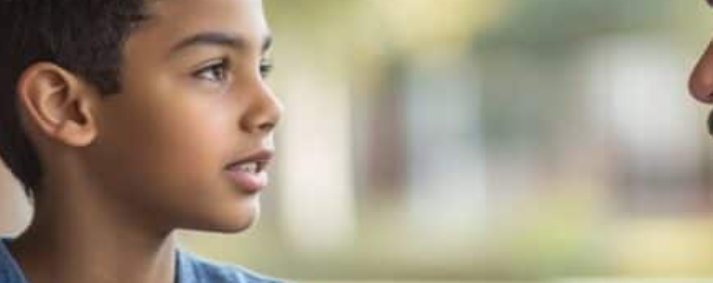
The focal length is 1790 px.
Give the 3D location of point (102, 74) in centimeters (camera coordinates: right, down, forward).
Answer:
(-25, -7, 179)

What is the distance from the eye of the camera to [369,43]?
42.3 ft

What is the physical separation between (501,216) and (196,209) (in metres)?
15.3

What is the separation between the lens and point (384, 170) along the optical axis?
62.6 ft

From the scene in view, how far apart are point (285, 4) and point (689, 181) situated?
686cm

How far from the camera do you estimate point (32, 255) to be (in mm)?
1827

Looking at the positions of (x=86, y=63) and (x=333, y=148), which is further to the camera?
(x=333, y=148)

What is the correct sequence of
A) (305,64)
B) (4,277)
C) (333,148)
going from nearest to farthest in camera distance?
1. (4,277)
2. (305,64)
3. (333,148)

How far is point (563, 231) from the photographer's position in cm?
1455

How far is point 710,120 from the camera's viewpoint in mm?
1813

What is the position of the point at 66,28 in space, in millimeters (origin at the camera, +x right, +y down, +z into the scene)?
(-284, -112, 1797)

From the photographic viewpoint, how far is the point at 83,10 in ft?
5.88

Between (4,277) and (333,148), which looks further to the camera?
(333,148)

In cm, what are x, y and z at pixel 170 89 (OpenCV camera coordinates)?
(-18, -5, 178)

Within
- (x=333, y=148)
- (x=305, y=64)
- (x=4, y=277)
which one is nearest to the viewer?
(x=4, y=277)

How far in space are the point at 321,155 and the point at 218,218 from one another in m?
15.0

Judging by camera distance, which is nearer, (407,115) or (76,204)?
(76,204)

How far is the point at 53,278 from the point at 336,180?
15.3 m

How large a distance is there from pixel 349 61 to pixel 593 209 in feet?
13.3

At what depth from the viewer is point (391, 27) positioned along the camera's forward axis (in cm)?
1284

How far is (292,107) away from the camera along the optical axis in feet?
51.4

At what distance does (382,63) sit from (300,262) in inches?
103

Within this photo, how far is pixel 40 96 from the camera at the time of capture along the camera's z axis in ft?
5.94
